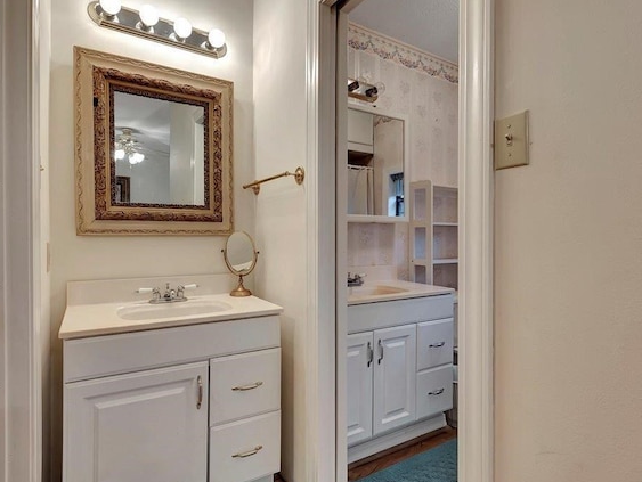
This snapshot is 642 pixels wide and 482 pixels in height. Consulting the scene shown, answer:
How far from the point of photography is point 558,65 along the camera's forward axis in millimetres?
700

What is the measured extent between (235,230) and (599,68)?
5.28ft

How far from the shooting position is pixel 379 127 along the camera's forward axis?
2.34m

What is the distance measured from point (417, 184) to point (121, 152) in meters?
1.87

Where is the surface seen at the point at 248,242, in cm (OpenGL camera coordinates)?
(-39, -1, -184)

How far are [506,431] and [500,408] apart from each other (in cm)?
5

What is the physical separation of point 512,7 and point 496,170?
0.35 metres

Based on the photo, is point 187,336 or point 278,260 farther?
point 278,260

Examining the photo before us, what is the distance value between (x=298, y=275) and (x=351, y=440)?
89cm

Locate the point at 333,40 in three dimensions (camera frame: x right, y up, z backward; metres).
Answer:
(0.05, 0.80, -1.39)

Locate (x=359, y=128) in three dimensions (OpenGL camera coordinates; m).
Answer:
(0.24, 0.73, -2.26)

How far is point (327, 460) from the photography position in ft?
4.61

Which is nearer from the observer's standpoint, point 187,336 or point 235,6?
point 187,336

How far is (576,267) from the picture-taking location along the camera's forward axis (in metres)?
0.68

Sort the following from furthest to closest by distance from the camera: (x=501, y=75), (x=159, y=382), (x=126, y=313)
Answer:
(x=126, y=313)
(x=159, y=382)
(x=501, y=75)

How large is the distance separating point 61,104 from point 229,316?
1190 mm

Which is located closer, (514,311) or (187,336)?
(514,311)

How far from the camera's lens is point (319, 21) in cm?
136

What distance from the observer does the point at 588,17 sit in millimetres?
660

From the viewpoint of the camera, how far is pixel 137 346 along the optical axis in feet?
4.02

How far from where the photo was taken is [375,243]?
94.7 inches

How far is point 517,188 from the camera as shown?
2.51 ft

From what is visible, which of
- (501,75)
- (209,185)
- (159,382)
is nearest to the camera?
(501,75)
